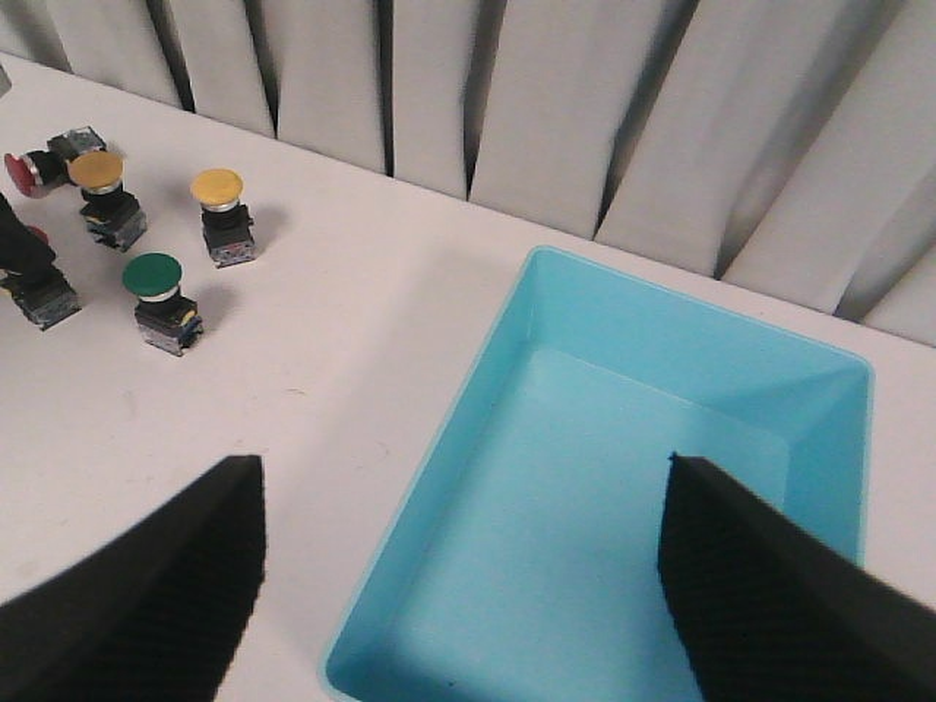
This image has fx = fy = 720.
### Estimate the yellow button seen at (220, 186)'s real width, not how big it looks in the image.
roughly 3.8 cm

